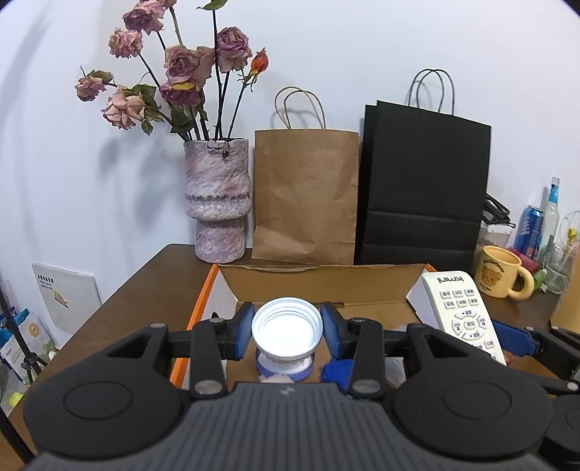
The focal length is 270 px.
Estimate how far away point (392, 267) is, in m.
0.40
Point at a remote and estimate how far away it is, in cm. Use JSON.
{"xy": [462, 314], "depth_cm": 15.8}
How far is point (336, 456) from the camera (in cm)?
3.8
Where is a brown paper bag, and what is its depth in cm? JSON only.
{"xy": [305, 170], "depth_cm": 50.8}
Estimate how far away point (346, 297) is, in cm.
41.2
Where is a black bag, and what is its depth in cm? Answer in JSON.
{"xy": [423, 161], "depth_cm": 43.5}
